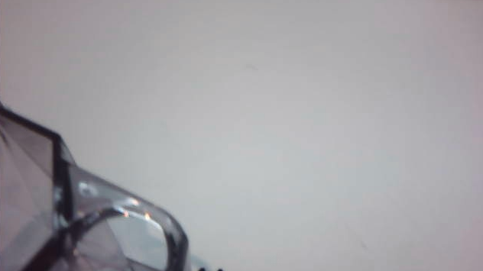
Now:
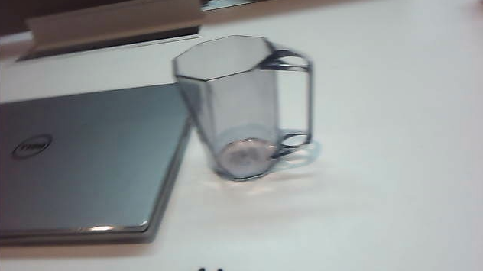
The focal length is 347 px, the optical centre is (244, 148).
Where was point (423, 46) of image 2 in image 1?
[381, 34]
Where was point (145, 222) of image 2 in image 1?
out of view
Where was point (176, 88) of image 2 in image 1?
out of view
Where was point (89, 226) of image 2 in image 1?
out of view
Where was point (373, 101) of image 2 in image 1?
[305, 159]
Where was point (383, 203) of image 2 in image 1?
out of view
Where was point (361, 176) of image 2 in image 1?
out of view
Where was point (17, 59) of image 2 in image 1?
out of view
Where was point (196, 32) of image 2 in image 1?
out of view
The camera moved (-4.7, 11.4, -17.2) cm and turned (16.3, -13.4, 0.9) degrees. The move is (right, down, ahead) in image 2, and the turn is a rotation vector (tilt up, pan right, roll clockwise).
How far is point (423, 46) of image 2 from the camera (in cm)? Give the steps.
Same point in image 1: (381, 34)
Lens distortion: small
Corrected for the turn = (381, 34) rotated by (-16.3, 13.4, -0.9) degrees = (474, 126)
Shift in y = 126 − 46 = 80 px
Pixels from centre = 126 − 148 = -22 px
Depth = (focal length × move down − pixels from centre × move ahead) / shift = (347 × 11.4 − (-22) × (-17.2)) / 80 = (3955.8 − 378.4) / 80 = 3577.4 / 80 = 44.7 cm
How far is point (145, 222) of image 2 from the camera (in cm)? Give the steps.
Same point in image 1: out of view, so can't triangulate
Depth ≈ 25.8 cm
